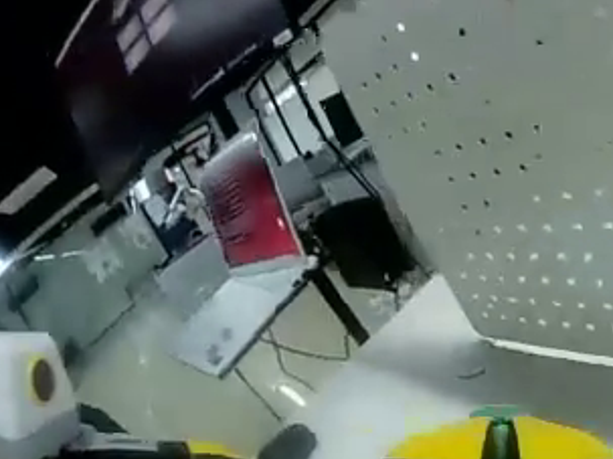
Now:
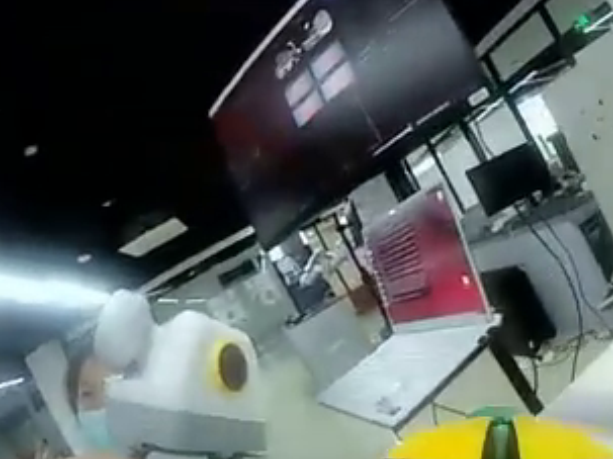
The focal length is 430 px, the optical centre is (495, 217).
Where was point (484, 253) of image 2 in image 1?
[337, 185]
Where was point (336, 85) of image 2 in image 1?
[161, 29]
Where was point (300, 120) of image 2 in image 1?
[130, 67]
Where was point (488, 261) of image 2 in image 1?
[342, 193]
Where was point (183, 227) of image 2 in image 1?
[52, 175]
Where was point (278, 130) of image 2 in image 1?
[113, 78]
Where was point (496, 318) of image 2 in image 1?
[311, 260]
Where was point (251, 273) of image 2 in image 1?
[123, 218]
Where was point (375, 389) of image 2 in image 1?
[207, 338]
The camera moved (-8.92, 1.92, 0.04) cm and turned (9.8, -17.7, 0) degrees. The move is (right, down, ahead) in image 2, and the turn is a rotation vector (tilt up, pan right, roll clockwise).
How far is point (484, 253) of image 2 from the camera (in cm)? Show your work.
Same point in image 1: (337, 185)
Lens distortion: too large to triangulate
Depth by eye ≈ 291.6 cm
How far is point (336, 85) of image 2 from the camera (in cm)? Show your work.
Same point in image 1: (161, 29)
Lens distortion: too large to triangulate
Depth by eye ≈ 64.7 cm
